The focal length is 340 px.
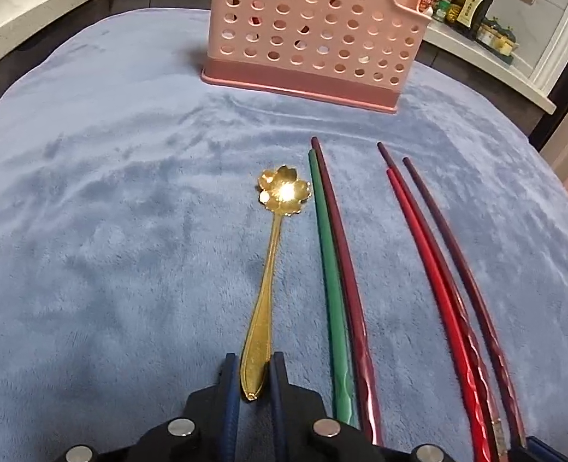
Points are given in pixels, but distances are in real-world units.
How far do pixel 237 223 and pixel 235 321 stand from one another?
52 millimetres

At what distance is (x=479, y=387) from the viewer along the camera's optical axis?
136mm

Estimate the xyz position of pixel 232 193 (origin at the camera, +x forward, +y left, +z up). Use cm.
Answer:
(17.5, 2.7, 2.0)

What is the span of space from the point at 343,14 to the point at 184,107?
146 mm

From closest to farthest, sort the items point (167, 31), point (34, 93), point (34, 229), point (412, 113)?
point (34, 229), point (34, 93), point (412, 113), point (167, 31)

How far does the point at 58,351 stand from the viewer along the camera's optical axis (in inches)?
3.96

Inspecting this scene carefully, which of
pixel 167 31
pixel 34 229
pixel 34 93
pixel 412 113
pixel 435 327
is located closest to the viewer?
pixel 34 229

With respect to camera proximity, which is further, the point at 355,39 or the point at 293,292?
the point at 355,39

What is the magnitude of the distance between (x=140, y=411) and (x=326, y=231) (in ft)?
0.399

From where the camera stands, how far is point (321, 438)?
0.229ft

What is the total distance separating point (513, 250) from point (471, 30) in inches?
44.67

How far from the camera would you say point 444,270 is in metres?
0.177

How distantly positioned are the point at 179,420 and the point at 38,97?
0.934ft

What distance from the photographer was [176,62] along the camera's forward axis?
0.927 ft

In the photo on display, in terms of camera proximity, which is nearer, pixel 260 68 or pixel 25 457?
pixel 25 457

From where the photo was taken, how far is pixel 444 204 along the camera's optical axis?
0.220 meters

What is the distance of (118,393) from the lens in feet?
0.326

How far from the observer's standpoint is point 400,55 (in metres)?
0.259

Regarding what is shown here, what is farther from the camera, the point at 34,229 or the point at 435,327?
the point at 435,327

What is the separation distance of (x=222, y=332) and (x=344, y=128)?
0.187m

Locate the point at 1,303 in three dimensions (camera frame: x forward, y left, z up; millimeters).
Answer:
(102, 119, -26)

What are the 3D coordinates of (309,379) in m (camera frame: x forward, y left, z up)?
(0.124, -0.011, -0.058)

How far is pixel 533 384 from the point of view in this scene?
0.477 feet
